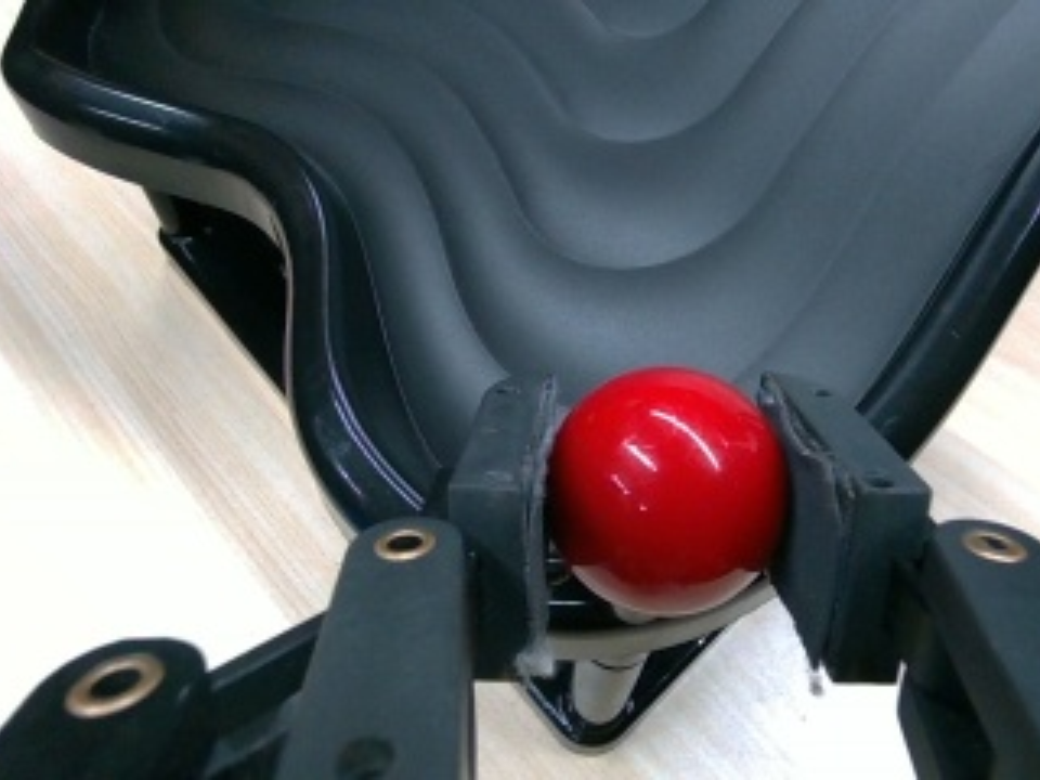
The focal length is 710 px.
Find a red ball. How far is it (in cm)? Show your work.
Location: (667, 463)
Edges: (666, 368), (666, 615)
Span in the image = 615 - 368 = 247 px
True span ≈ 3.1 cm
Distance from the camera = focal length × true span / span in the image = 710 × 3.1 / 247 = 8.9 cm
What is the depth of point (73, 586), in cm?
21.6
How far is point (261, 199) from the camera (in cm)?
16.5
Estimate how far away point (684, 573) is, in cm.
8.3
